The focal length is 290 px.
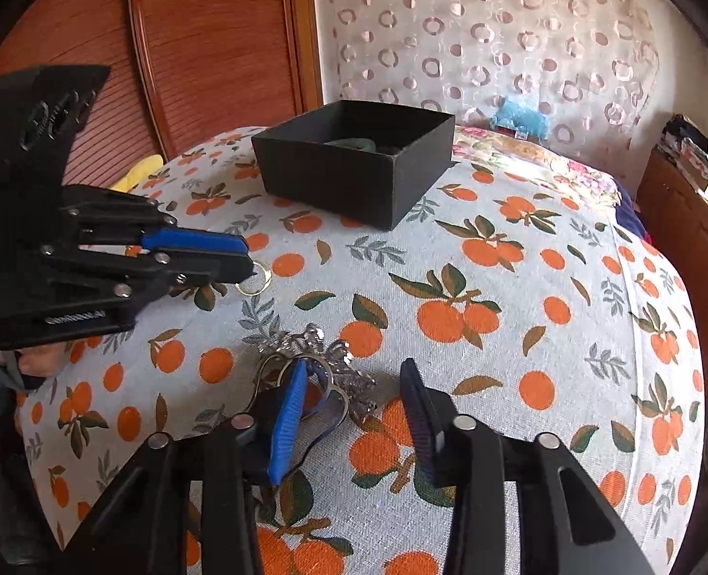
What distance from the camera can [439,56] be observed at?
1.405 meters

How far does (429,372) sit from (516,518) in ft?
0.272

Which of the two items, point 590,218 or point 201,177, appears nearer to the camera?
point 590,218

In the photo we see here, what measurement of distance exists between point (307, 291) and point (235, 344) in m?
0.051

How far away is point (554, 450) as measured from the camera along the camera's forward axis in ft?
0.184

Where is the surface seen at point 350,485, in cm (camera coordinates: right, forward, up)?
(-0.1, 9.7, -7.9)

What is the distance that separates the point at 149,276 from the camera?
0.098 m

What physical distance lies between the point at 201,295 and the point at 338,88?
2.351m

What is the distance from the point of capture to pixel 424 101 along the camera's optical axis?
1.704 m

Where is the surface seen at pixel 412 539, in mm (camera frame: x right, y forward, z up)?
(23, 79, -98)

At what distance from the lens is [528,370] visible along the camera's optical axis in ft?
0.402

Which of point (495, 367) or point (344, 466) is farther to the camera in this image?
point (495, 367)

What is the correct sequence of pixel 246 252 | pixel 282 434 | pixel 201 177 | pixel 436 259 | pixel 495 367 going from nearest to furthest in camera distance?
pixel 282 434 → pixel 495 367 → pixel 246 252 → pixel 436 259 → pixel 201 177

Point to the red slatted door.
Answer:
[191, 60]

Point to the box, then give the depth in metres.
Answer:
[355, 168], 0.171 metres

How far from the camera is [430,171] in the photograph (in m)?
0.211

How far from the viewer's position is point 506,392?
11.7 cm

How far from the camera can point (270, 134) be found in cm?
21.3

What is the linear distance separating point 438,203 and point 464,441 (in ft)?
0.622
